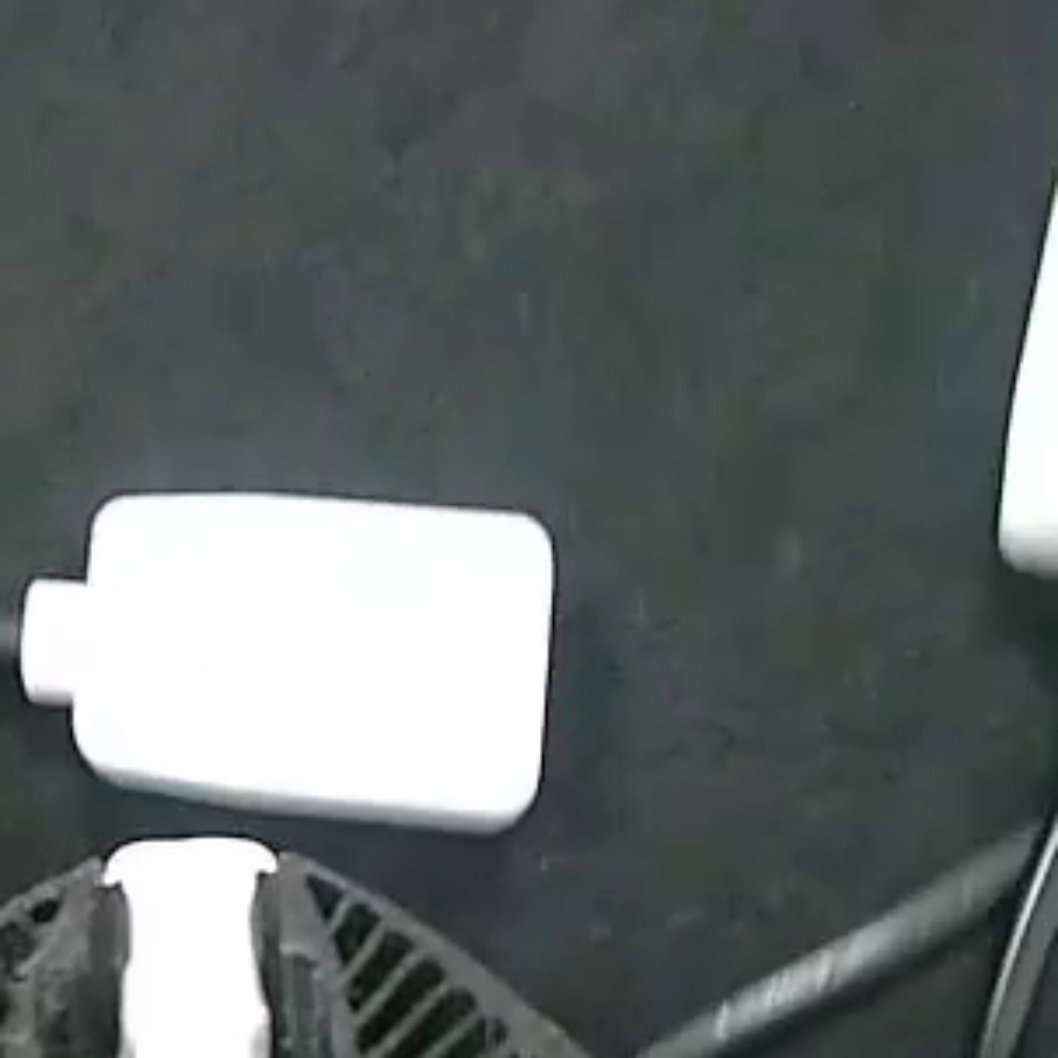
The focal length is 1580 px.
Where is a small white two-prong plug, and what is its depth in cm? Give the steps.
Location: (186, 1021)
Endpoints: (120, 1040), (270, 1040)
Apparent size = 270 - 120 = 150 px
True size ≈ 1.2 cm
Depth = focal length * true size / apparent size = 1580 * 1.2 / 150 = 12.6 cm
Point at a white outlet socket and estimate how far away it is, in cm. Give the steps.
Location: (309, 661)
Endpoints: (23, 636), (546, 676)
Apparent size = sqrt((546 - 23)^2 + (676 - 636)^2) = 525 px
True size ≈ 5.7 cm
Depth = focal length * true size / apparent size = 1580 * 5.7 / 525 = 17.2 cm
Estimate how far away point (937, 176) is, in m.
0.197
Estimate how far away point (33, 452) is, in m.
0.195
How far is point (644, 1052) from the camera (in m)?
0.179
